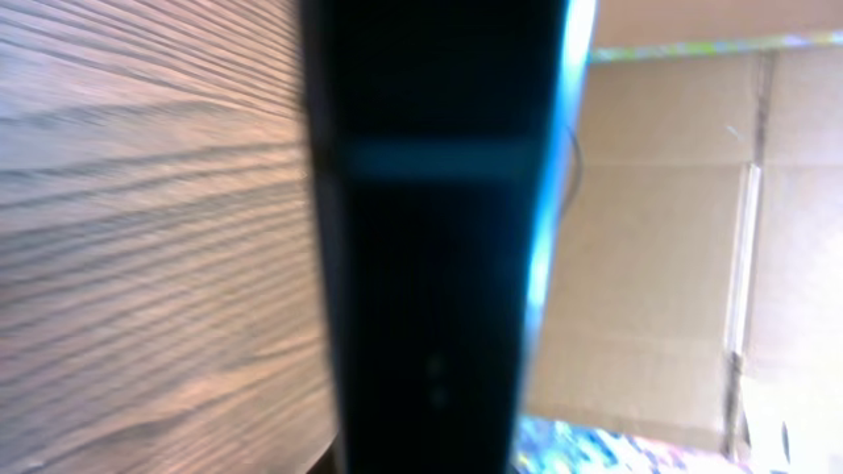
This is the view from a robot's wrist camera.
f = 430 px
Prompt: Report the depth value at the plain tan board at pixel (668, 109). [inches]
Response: Approximately 33.2 in.

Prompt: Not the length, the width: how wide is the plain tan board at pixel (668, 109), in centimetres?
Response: 20.1 cm or so.

